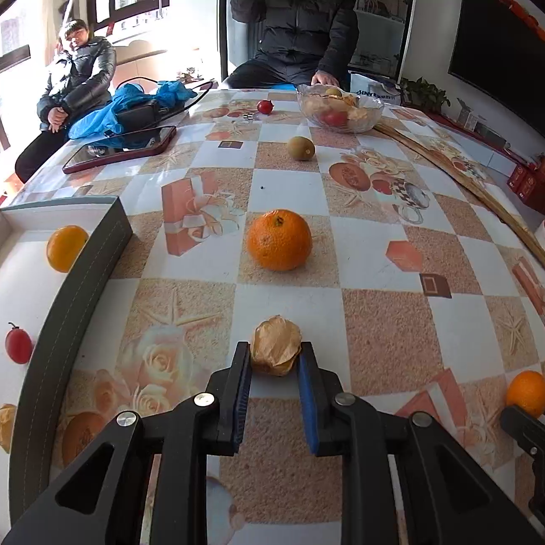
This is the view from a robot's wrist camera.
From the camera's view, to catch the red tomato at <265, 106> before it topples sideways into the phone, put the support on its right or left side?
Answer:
left
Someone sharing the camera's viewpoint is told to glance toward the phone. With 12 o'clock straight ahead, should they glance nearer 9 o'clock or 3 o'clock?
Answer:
9 o'clock
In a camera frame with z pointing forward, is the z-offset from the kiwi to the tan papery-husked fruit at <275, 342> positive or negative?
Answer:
negative
